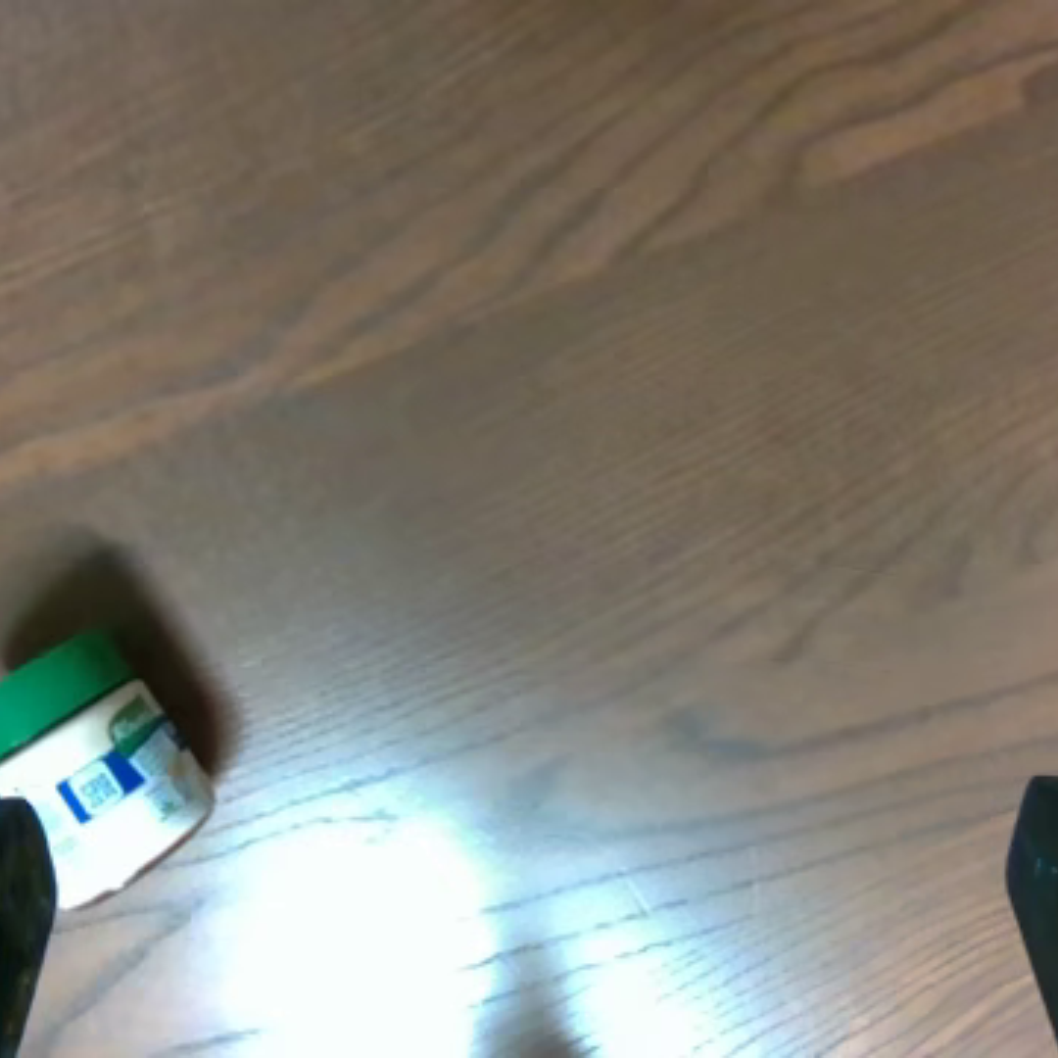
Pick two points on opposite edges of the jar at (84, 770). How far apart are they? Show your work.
Actual span ≈ 8.2 cm
Endpoints: (13, 674), (152, 863)
Apparent span = √((152 - 13)² + (863 - 674)²) = 235 px
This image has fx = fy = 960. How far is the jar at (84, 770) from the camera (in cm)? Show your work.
Depth = focal length × actual span / apparent span = 960 × 8.2 / 235 = 33.5 cm
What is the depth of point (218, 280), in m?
0.382
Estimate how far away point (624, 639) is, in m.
0.397
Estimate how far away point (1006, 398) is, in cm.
39.7
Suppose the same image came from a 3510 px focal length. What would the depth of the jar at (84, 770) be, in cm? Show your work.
Depth = focal length × actual span / apparent span = 3510 × 8.2 / 235 = 122.5 cm
